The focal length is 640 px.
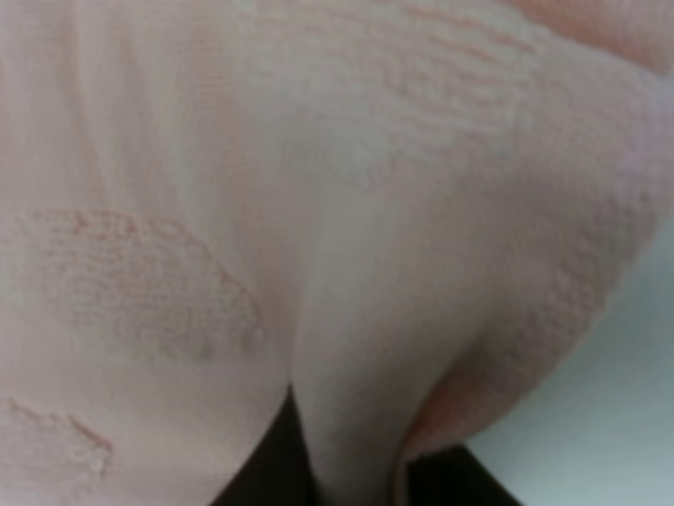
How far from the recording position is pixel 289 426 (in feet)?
0.323

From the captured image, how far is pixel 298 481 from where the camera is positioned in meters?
0.085

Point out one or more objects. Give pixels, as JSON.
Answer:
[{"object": "pink towel", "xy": [348, 211]}]
